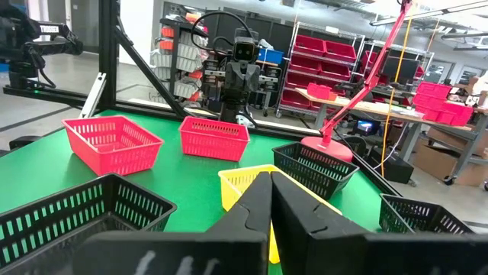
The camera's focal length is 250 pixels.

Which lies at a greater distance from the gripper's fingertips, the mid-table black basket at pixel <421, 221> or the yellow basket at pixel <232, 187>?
mid-table black basket
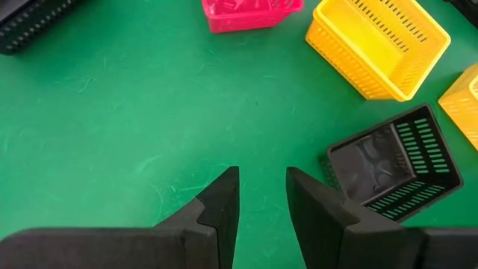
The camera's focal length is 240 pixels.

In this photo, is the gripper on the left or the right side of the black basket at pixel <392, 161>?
left
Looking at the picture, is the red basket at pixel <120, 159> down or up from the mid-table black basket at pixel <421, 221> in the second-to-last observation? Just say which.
up
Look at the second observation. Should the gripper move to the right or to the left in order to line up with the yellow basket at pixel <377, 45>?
right
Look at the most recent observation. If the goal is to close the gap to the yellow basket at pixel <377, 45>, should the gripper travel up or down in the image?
up
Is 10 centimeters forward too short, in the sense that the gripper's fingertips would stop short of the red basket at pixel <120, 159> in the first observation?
yep
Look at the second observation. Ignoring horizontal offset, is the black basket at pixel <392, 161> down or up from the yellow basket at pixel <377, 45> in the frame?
down
